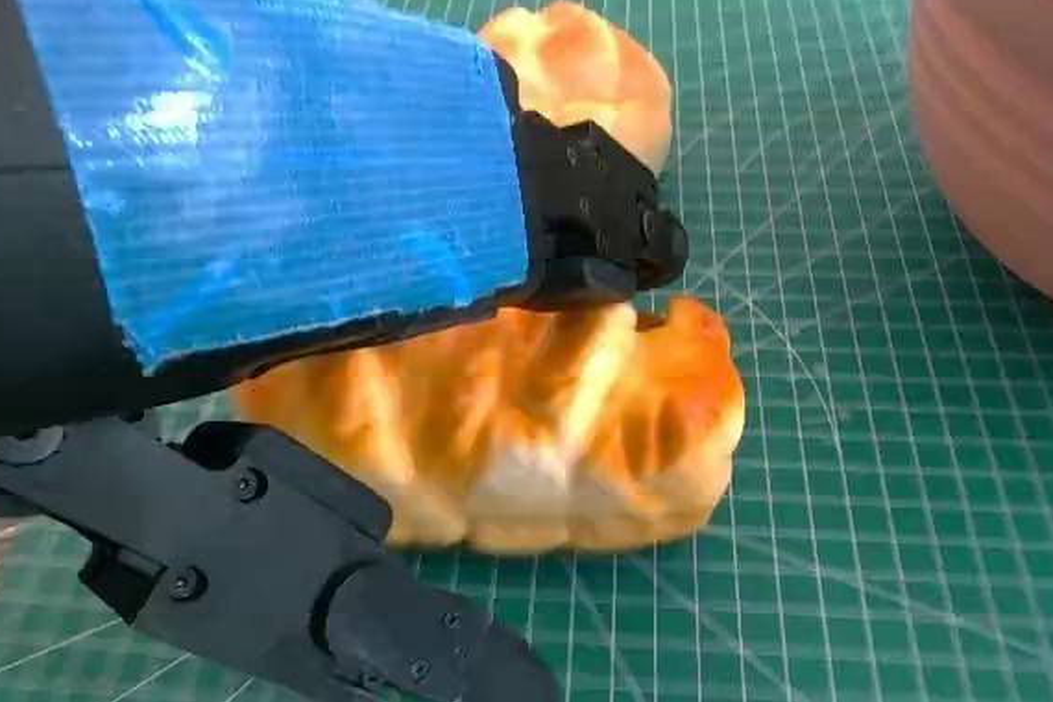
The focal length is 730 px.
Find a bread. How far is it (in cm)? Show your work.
Position in the image: (582, 71)
Opposite edges: (487, 23), (669, 115)
Apparent span = √((669 − 487)² + (115 − 23)²) = 204 px
True span ≈ 6.1 cm
Distance from the camera = focal length × true span / apparent span = 730 × 6.1 / 204 = 21.8 cm
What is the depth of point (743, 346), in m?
0.206
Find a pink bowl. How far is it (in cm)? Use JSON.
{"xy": [1018, 74], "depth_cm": 14.4}
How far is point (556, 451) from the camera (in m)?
0.139
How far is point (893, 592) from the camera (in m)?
0.166
